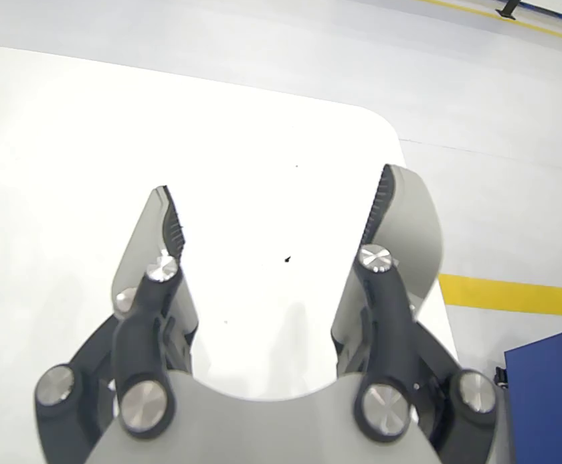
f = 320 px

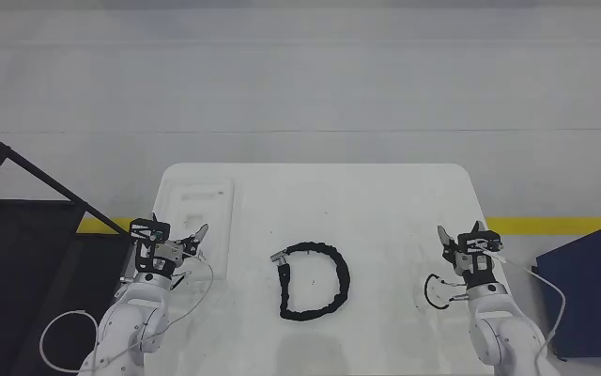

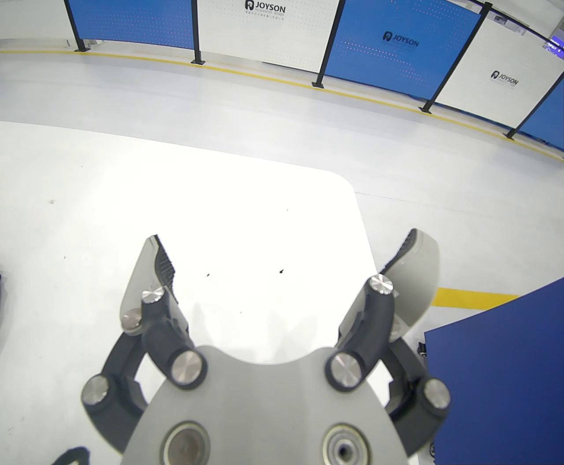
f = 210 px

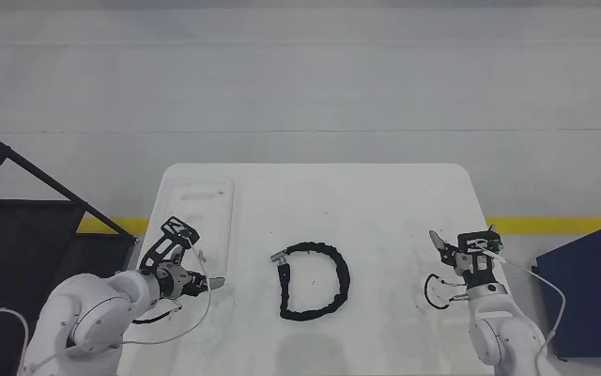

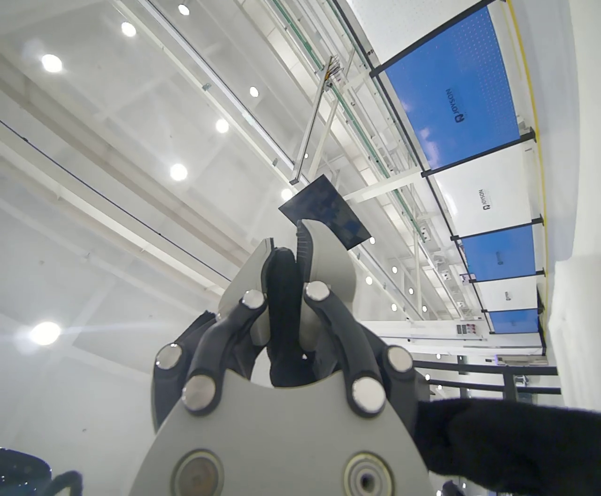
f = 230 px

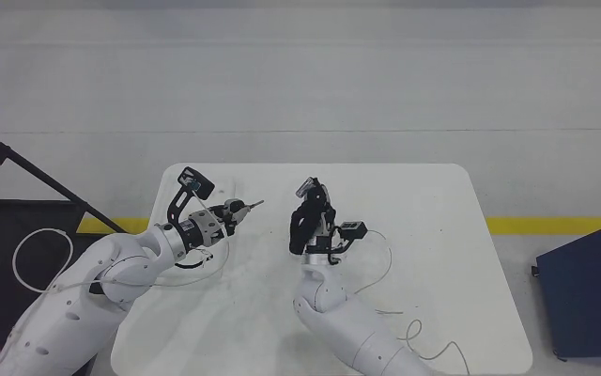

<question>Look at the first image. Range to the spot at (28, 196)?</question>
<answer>The camera sees the spot at (28, 196) at a depth of 0.268 meters.</answer>
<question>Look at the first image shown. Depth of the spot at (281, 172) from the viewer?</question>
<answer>The spot at (281, 172) is at a depth of 0.334 meters.</answer>
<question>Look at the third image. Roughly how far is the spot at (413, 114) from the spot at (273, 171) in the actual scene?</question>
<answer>The distance from the spot at (413, 114) to the spot at (273, 171) is 2.958 meters.</answer>
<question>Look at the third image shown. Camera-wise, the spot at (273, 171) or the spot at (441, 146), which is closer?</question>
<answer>The nearer to the camera, of the spot at (273, 171) and the spot at (441, 146), is the spot at (273, 171).</answer>
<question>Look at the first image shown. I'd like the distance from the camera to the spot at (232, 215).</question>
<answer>Along the camera's viewing axis, the spot at (232, 215) is 0.296 meters out.</answer>
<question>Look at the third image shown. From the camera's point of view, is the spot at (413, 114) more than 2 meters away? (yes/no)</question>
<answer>Yes</answer>
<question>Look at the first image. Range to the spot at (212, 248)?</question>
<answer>The camera is separated from the spot at (212, 248) by 0.274 meters.</answer>
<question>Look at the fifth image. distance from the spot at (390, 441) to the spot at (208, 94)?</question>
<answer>Measured in 3D, the distance from the spot at (390, 441) to the spot at (208, 94) is 3.988 meters.</answer>
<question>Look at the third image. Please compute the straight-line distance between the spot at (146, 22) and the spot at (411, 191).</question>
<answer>The 3D distance between the spot at (146, 22) and the spot at (411, 191) comes to 3.152 meters.</answer>
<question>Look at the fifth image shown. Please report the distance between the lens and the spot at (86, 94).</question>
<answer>By my estimate, the spot at (86, 94) is 2.504 meters from the camera.</answer>
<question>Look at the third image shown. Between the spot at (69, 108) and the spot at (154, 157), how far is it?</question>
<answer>Measured in 3D, the distance from the spot at (154, 157) to the spot at (69, 108) is 2.012 meters.</answer>
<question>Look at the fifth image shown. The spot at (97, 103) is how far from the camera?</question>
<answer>The camera sees the spot at (97, 103) at a depth of 2.573 meters.</answer>
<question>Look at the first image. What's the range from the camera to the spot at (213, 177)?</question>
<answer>Looking through the camera, the spot at (213, 177) is about 0.314 meters away.</answer>
